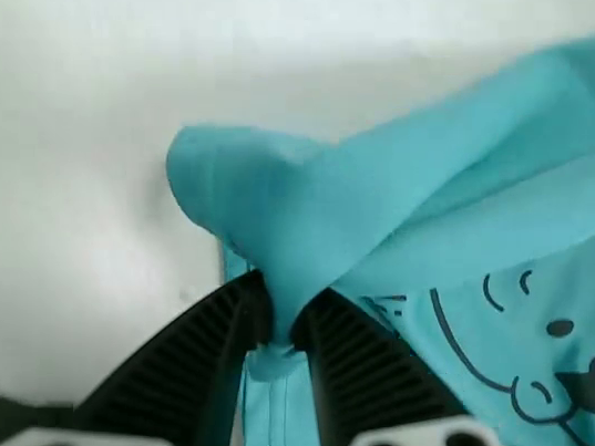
Between the surface at (12, 329) and the surface at (74, 8), what's the distance?
roughly 12.6 centimeters
camera to the surface at (205, 333) distance pls
It's roughly 10.5 centimeters from the lens.
Please tell me the depth of the surface at (136, 257) as seen from the camera.
Roughly 19.0 centimeters from the viewpoint.
